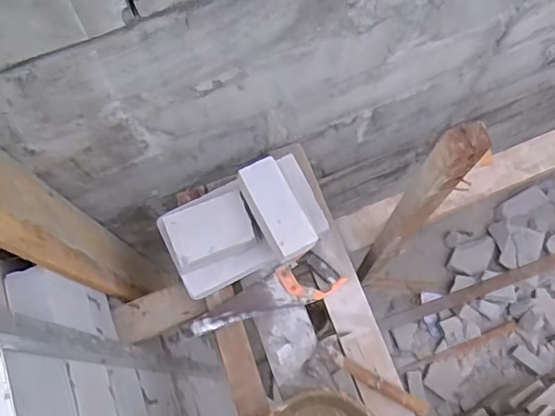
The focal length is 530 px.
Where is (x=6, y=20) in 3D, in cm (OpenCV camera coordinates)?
(-33.0, -22.9, 64.6)

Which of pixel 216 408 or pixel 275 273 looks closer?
pixel 275 273

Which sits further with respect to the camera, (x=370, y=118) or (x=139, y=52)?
(x=370, y=118)

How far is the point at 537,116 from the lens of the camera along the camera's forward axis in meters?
2.208

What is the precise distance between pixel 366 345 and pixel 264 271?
0.283 metres

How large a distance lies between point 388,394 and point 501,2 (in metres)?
0.882

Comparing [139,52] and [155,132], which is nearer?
[139,52]

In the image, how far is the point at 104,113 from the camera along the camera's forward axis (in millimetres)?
921

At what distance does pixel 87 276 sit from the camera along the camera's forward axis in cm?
106.7

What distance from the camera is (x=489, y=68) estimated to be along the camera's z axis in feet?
4.762

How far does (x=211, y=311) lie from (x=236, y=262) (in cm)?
15.0

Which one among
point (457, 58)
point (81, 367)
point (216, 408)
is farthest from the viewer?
point (216, 408)

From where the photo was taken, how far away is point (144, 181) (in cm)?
122.4

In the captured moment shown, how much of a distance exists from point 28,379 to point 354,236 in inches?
31.54

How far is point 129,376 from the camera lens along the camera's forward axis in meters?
1.190

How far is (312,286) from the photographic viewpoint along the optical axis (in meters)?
1.218

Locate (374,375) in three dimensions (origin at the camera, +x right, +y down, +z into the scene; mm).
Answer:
(214, 370, 1166)

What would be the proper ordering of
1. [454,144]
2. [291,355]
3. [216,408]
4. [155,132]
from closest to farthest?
[454,144]
[155,132]
[291,355]
[216,408]

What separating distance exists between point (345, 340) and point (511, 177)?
0.591m

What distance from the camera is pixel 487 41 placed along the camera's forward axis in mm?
1296

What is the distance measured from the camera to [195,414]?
5.751 ft

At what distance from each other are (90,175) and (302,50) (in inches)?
19.67

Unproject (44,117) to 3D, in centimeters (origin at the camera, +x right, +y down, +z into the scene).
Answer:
(-37.4, -14.6, 85.2)
